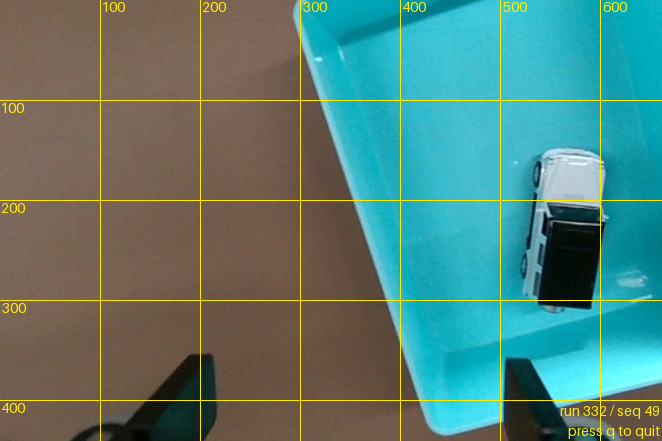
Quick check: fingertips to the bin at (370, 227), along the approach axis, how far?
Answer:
183 millimetres
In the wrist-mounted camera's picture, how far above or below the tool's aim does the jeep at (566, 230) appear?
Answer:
up: 4 millimetres
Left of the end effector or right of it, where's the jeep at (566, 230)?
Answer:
right
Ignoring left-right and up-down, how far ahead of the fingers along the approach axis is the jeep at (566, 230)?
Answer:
211 millimetres
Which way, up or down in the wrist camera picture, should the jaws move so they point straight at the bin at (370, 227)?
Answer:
up
